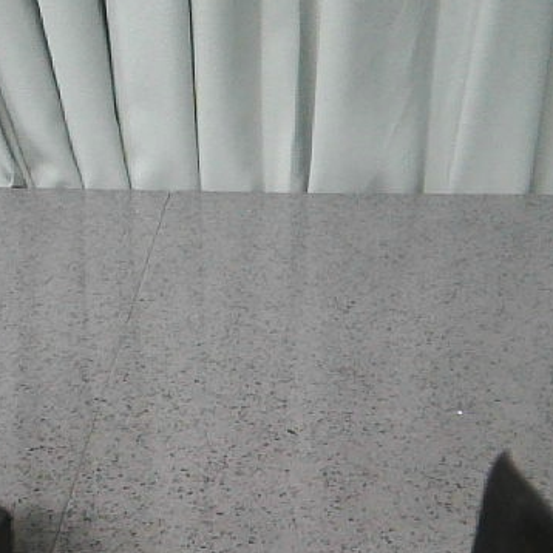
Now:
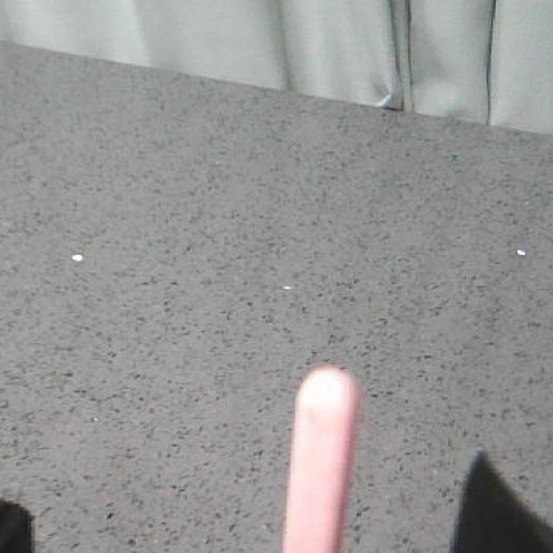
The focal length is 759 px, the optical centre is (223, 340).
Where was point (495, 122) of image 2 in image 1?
[87, 186]
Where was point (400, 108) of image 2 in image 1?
[24, 186]
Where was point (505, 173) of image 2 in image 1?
[94, 211]
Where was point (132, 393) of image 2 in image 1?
out of view
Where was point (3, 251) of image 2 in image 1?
out of view
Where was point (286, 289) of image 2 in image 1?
out of view
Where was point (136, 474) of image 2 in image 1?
out of view
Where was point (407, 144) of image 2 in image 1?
[29, 204]
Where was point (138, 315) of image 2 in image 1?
out of view
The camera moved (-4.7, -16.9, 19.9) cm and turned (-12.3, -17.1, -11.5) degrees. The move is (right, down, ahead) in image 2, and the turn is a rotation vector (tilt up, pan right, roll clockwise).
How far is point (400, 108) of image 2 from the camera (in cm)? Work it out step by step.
In image 1: (24, 186)
Lens distortion: small
Corrected for the turn = (24, 186) rotated by (12.3, 17.1, 11.5) degrees = (301, -4)
Parallax in y = -4 - 108 = -112 px
Pixels from centre = -4 - 340 = -344 px
Depth = (focal length * move down - pixels from centre * move ahead) / parallax = (759 * (-16.9) - (-344) * 19.9) / (-112) = (-12827.1 - (-6845.6)) / (-112) = -5981.5 / (-112) = 53.4 cm
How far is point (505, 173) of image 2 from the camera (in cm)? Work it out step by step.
In image 1: (94, 211)
Lens distortion: small
Corrected for the turn = (94, 211) rotated by (12.3, 17.1, 11.5) degrees = (368, 33)
Parallax in y = 33 - 173 = -140 px
Pixels from centre = 33 - 340 = -307 px
Depth = (focal length * move down - pixels from centre * move ahead) / parallax = (759 * (-16.9) - (-307) * 19.9) / (-140) = (-12827.1 - (-6109.3)) / (-140) = -6717.8 / (-140) = 48.0 cm
